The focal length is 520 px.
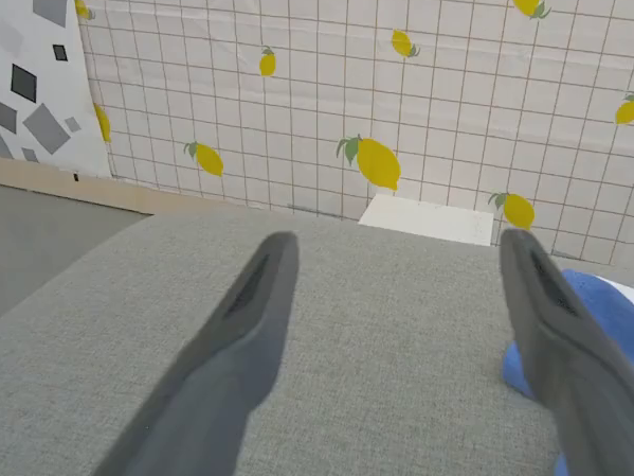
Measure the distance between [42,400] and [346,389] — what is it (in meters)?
0.155

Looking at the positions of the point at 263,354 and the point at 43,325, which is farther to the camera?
the point at 43,325

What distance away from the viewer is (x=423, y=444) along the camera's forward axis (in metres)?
0.235

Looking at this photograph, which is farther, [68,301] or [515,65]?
[515,65]

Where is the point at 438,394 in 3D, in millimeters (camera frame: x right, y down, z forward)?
(61, 79, 260)

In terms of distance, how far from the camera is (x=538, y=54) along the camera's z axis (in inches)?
29.01

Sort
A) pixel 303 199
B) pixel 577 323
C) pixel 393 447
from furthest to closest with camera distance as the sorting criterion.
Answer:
pixel 303 199, pixel 393 447, pixel 577 323

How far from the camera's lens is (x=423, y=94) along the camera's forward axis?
2.713 feet

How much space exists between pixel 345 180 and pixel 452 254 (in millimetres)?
585

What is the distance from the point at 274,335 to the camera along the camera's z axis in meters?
0.093

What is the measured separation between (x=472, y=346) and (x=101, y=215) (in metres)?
1.061

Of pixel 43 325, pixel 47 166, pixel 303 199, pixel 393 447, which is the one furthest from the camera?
pixel 47 166

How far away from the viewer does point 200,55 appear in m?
0.930

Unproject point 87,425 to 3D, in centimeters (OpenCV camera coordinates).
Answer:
(-10.9, 8.9, 26.2)

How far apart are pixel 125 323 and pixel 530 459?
241mm

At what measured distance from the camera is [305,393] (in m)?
0.266

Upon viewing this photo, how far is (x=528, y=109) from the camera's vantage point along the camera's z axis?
0.781 metres

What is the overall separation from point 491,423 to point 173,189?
3.168 feet

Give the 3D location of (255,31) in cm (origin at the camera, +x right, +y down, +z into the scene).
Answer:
(-10.4, -35.1, 87.2)

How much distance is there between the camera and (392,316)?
31.5cm

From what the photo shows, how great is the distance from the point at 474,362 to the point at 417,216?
621 millimetres

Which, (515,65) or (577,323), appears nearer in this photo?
(577,323)

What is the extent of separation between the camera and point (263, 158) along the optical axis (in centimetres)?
99.6
